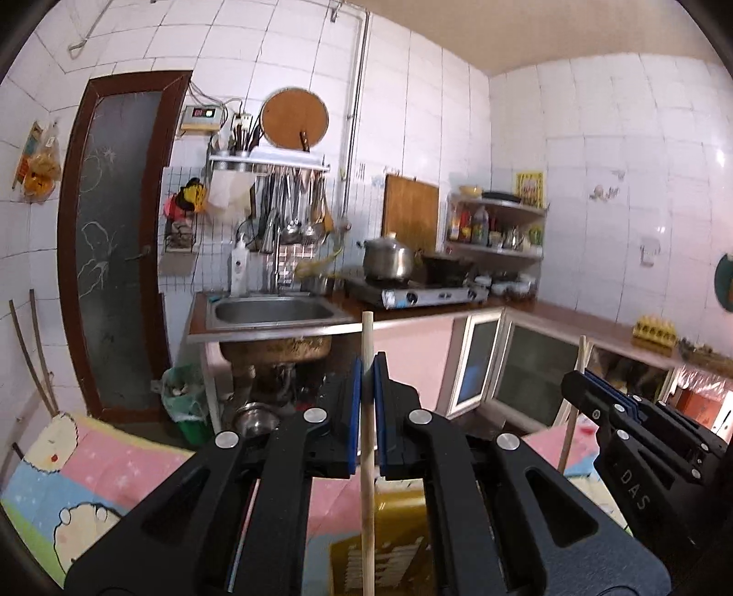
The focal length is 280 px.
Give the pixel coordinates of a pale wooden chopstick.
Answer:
(367, 335)

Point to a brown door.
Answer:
(115, 239)

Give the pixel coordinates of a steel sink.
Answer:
[275,314]

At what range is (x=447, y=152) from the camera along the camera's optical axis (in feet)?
5.900

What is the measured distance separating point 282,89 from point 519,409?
2.192 m

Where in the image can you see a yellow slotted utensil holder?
[390, 546]

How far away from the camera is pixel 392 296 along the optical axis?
1.136 meters

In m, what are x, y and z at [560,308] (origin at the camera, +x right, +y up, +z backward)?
(1.279, -0.111, -1.551)

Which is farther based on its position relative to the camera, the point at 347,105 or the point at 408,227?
the point at 408,227

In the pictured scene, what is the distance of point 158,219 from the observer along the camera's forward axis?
101.3 centimetres

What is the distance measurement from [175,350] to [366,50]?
2.045 m

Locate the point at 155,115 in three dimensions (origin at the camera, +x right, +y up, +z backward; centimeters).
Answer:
(-100.6, 84.1, -86.7)

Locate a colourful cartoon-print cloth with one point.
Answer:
(115, 468)

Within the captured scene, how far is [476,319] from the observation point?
1366 millimetres

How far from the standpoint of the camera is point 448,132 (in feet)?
5.795

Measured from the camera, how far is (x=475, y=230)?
1.836m

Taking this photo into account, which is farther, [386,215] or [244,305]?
[386,215]

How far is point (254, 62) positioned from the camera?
1.030m

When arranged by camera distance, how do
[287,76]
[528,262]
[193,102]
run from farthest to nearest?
[528,262] > [287,76] > [193,102]

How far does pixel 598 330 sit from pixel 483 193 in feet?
3.899

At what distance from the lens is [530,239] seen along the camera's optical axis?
68.80 inches

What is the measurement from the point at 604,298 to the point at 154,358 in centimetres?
264.3
